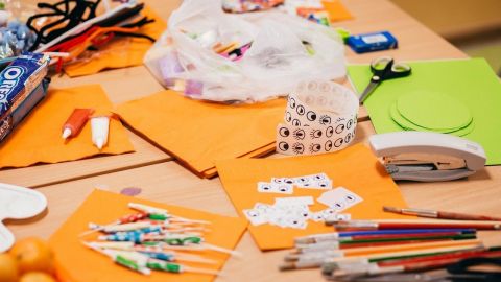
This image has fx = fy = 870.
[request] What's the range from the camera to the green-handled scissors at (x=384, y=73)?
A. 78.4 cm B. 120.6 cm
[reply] B. 120.6 cm
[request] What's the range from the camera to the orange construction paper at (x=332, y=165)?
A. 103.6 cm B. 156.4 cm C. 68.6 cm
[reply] A. 103.6 cm
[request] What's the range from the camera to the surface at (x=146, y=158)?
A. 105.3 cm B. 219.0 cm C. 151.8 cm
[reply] A. 105.3 cm
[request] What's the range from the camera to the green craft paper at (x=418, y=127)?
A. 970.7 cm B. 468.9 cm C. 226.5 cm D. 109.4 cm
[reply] D. 109.4 cm
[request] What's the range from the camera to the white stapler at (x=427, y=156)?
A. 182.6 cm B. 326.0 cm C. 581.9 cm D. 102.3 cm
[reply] D. 102.3 cm
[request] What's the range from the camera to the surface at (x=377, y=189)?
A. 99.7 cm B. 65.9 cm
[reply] A. 99.7 cm
